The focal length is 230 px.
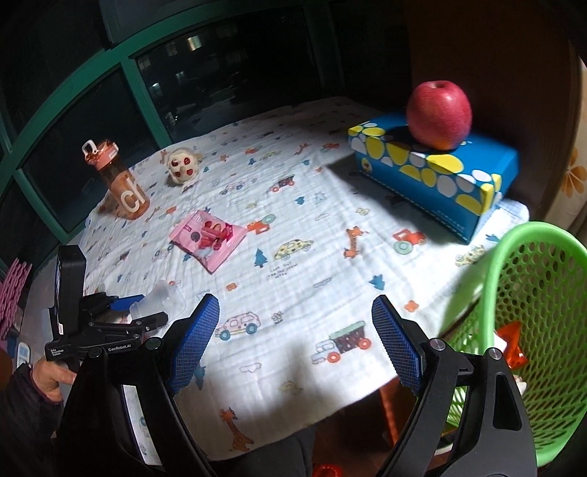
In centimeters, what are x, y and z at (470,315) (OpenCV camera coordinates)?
(17.5, 7.8, 16.5)

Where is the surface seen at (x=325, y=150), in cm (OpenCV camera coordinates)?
(6.2, -17.8, 43.9)

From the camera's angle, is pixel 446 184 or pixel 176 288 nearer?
pixel 446 184

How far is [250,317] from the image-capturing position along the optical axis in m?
0.233

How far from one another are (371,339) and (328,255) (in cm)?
11.3

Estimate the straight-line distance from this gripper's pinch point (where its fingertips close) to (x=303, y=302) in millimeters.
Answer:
105

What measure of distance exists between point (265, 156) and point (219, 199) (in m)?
0.153

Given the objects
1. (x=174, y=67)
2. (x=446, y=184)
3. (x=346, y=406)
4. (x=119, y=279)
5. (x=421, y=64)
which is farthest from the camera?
(x=174, y=67)

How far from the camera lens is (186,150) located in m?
0.469

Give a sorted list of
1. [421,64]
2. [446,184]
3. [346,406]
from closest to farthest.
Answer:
[346,406]
[446,184]
[421,64]

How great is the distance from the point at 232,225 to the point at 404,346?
28.8cm

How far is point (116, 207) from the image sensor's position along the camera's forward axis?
559mm

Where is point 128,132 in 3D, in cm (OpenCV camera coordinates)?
(-53.0, -33.1, 51.4)

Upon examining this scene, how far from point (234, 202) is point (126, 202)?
0.974ft

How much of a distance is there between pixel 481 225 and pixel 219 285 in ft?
1.102

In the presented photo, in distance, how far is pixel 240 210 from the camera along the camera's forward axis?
0.368 m

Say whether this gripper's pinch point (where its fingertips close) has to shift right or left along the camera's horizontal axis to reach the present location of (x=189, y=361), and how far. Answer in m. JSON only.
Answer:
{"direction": "left", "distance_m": 0.045}

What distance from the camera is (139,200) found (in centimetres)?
45.0

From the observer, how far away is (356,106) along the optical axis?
1.986 ft

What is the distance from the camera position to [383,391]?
0.524 feet

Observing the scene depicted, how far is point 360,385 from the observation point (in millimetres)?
156

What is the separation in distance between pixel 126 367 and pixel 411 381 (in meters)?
0.106

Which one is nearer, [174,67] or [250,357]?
[250,357]

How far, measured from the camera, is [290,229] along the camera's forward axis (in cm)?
31.0

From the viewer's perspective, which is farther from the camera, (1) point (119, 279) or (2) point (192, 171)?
(2) point (192, 171)

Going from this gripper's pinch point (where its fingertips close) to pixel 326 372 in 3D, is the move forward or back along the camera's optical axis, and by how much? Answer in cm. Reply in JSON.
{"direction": "forward", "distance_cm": 4.2}

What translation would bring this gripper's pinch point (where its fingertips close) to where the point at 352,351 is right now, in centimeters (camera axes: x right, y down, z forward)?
(5.0, 6.6, 5.1)
